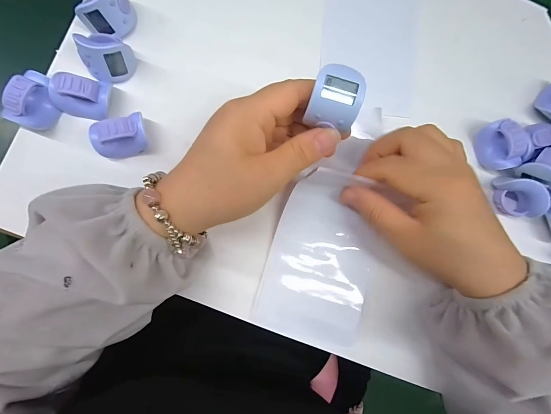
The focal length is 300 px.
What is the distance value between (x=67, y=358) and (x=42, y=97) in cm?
18.8

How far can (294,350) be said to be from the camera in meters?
0.33

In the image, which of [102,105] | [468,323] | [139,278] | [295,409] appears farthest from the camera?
[295,409]

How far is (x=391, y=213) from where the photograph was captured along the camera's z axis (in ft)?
0.69

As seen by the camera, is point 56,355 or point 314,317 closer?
point 56,355

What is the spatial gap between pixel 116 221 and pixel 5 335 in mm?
90

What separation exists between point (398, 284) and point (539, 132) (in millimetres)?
172

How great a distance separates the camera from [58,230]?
16.9 centimetres

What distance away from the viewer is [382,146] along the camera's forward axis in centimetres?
21.9

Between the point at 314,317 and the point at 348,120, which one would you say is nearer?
the point at 348,120

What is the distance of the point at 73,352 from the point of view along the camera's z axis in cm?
19.4

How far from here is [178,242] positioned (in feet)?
0.60

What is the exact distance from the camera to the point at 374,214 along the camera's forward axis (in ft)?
0.71

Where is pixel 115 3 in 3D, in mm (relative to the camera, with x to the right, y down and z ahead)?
(-123, -156, 230)

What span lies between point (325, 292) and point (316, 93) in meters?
0.16

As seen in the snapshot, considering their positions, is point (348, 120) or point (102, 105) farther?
point (102, 105)

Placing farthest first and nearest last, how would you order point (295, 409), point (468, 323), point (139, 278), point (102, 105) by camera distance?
point (295, 409), point (102, 105), point (468, 323), point (139, 278)

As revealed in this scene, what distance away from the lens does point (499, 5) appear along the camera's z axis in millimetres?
291

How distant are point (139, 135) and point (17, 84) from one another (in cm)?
8.8

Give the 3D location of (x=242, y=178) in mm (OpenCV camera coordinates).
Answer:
(-19, -17, 173)

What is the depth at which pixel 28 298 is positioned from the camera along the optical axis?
17.0 centimetres

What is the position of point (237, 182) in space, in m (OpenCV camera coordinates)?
(-0.022, -0.014, 0.173)
